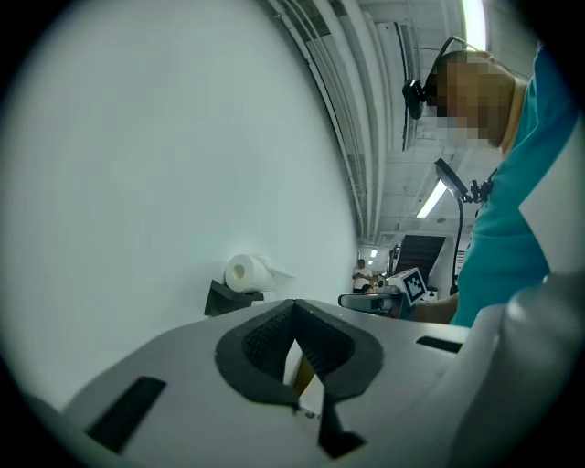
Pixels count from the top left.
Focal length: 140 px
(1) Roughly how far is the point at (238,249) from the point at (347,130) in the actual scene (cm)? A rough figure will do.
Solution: 163 cm
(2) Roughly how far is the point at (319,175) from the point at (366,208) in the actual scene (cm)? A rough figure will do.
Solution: 209 cm
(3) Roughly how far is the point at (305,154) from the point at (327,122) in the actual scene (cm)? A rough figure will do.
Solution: 87 cm
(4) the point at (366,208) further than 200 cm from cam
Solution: yep
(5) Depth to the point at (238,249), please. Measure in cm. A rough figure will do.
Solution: 38 cm
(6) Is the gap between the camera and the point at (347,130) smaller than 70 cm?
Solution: nope
